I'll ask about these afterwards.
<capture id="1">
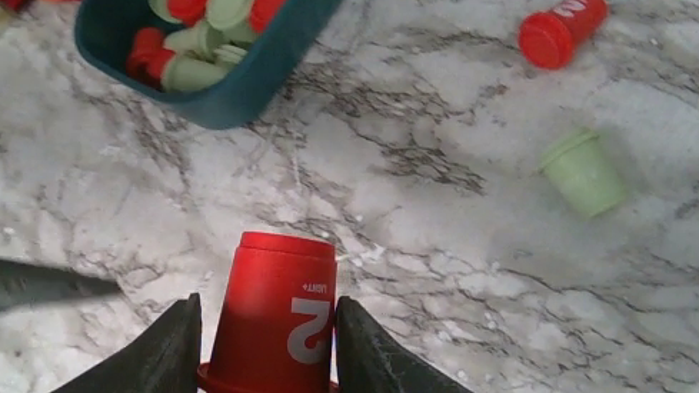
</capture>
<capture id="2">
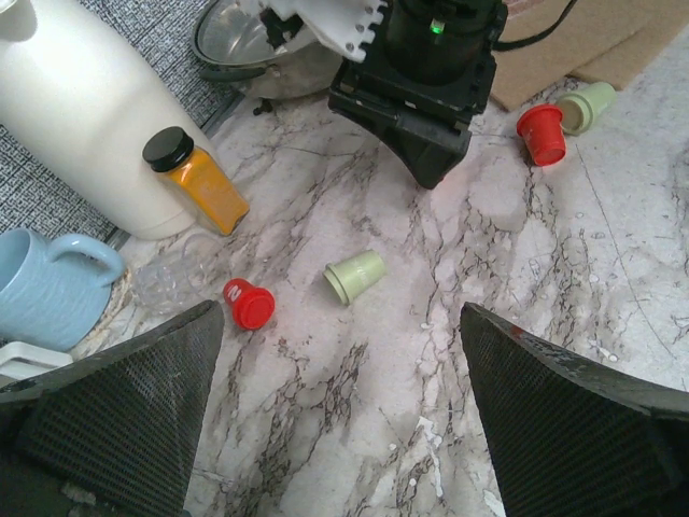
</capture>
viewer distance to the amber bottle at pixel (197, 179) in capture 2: 37.2 centimetres.
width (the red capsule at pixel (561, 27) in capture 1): 2.8 centimetres.
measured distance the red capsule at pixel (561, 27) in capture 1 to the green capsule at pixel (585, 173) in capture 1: 8.8 centimetres.
